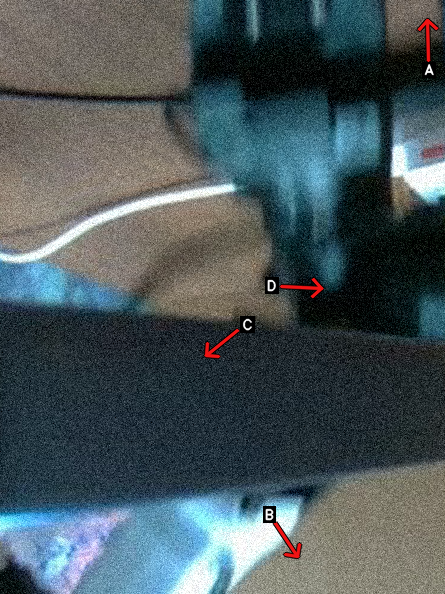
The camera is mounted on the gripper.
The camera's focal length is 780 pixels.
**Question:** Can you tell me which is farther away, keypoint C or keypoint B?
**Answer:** Keypoint B sits farther back.

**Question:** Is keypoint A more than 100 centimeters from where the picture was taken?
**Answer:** no

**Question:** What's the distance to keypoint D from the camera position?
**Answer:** 33.6 centimeters or so.

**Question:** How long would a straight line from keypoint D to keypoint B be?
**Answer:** Roughly 72.0 centimeters in a straight line.

